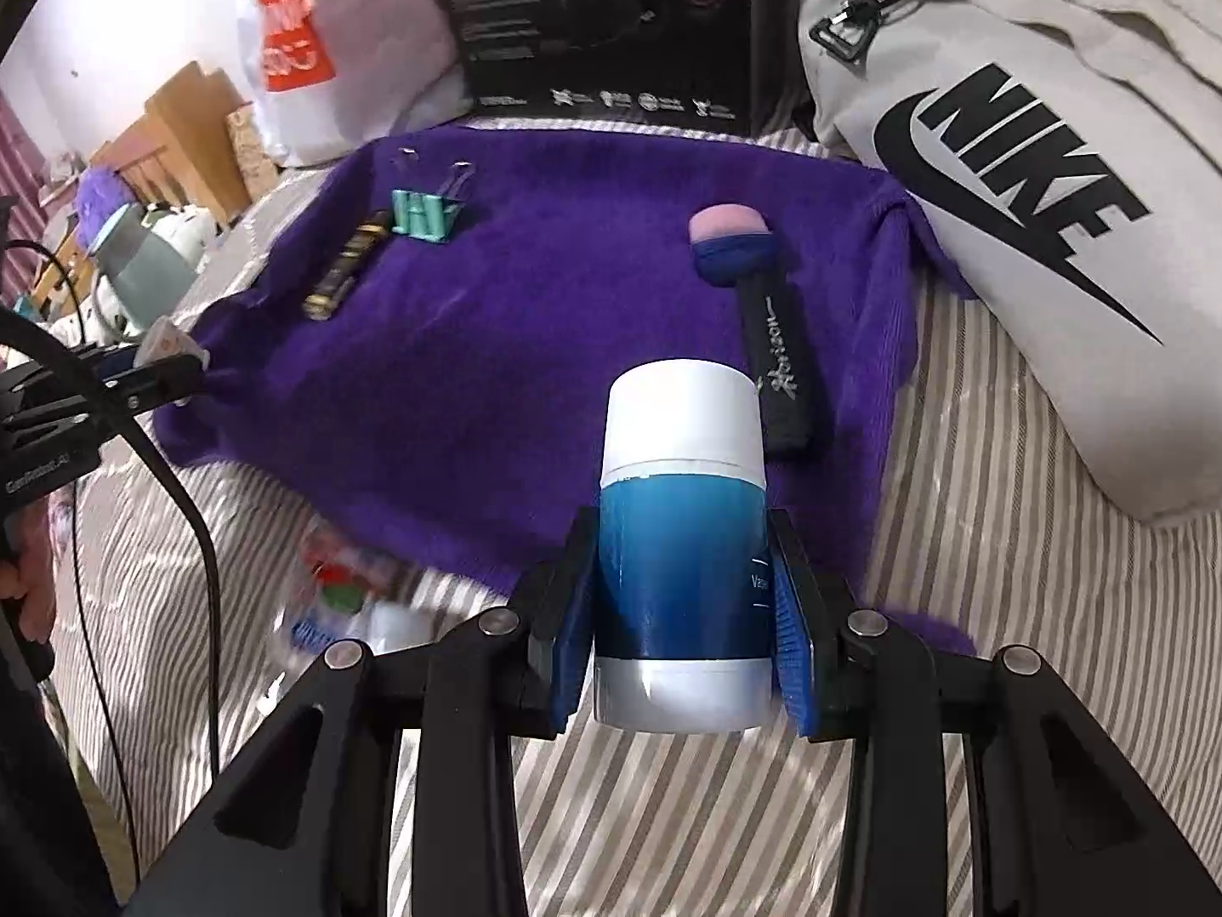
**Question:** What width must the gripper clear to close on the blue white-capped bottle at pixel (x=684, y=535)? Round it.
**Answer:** About 0.03 metres

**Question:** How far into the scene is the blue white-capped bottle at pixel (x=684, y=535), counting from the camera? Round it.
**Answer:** About 0.09 metres

